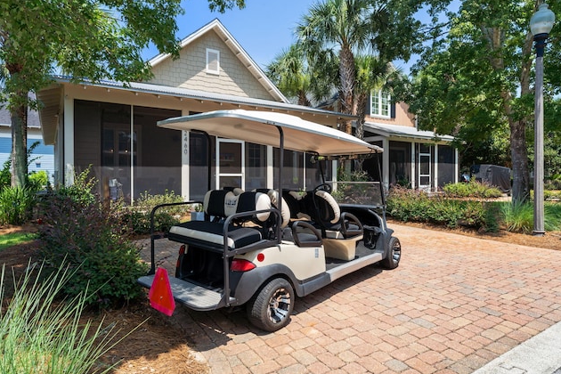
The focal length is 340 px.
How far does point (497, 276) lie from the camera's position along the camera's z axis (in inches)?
200

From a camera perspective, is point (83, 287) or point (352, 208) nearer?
point (83, 287)

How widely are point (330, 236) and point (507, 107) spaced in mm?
8467

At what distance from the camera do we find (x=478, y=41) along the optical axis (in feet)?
30.7

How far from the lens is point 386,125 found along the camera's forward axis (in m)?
19.4

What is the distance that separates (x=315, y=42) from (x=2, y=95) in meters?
11.5

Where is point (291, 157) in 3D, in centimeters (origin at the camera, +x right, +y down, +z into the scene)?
(41, -109, 1259)

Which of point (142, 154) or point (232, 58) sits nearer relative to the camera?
point (142, 154)

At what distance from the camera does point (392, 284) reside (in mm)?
4674

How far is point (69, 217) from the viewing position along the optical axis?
4380 millimetres

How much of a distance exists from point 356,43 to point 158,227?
11.4m

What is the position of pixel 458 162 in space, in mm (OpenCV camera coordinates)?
(10493, -1446, 20292)

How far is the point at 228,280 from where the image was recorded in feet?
9.94

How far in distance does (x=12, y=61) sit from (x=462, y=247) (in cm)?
890

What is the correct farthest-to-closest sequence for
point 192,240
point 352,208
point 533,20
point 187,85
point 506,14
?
point 187,85, point 506,14, point 533,20, point 352,208, point 192,240

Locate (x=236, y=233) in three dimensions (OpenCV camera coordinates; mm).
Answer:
(-414, 439, 3220)

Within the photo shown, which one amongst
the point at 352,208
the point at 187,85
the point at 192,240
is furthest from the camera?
the point at 187,85

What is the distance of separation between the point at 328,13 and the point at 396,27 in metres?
3.51

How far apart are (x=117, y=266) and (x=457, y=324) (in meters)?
3.53

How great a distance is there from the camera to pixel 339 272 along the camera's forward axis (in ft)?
13.6

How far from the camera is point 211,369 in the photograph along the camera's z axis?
2682 millimetres

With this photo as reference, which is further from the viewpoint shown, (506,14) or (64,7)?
(506,14)

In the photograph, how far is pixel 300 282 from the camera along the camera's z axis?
3588 mm
